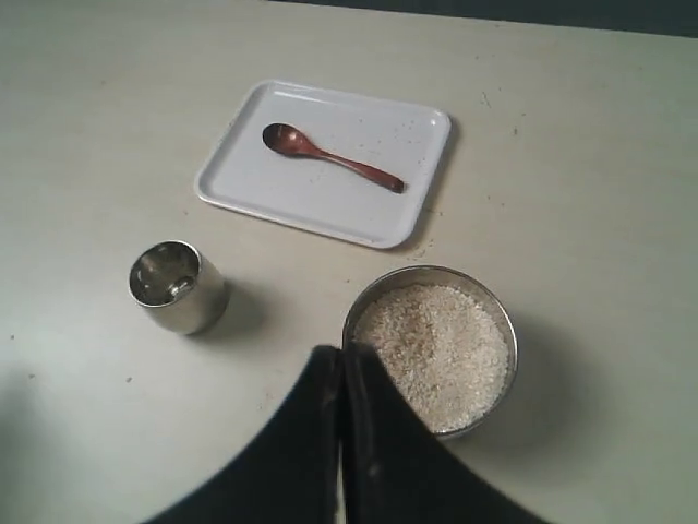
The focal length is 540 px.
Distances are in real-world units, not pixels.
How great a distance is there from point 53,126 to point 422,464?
0.755 metres

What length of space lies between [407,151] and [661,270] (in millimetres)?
272

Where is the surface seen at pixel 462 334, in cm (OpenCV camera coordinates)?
(9.7, 7.9, 45.0)

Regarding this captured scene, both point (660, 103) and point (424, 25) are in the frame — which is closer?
point (660, 103)

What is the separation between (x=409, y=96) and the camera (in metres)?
0.637

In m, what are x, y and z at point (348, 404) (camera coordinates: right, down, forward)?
(0.000, 0.028, 0.092)

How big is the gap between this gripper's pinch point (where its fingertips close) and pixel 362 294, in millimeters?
329

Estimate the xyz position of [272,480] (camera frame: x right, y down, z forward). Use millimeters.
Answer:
(-9, 30, 67)

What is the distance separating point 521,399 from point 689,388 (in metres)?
0.133

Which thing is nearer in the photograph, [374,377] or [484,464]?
[374,377]

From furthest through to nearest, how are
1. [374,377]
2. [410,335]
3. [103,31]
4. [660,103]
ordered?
[103,31] → [660,103] → [410,335] → [374,377]

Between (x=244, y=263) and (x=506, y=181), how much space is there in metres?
0.285

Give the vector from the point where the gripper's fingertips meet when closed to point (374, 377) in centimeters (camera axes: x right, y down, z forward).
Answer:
(0.6, -0.7, -2.2)

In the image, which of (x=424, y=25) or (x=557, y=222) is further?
(x=424, y=25)

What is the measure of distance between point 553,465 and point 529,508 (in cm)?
3.8

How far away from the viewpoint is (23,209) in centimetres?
63.3

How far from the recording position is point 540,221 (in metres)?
0.533

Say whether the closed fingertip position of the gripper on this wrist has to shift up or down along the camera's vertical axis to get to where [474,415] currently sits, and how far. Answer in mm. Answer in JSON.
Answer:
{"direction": "down", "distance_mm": 101}

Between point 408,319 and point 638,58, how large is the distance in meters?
0.421

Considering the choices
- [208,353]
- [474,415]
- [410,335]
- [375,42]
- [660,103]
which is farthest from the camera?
[375,42]

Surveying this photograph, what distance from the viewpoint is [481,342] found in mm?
441

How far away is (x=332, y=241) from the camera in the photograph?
55.4cm

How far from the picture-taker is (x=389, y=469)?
71mm

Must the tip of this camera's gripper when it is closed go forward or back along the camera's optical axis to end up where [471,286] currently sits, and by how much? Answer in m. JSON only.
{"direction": "forward", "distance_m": 0.328}

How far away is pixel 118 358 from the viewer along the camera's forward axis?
1.714ft

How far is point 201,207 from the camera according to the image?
23.57 inches

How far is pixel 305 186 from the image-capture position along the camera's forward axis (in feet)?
1.939
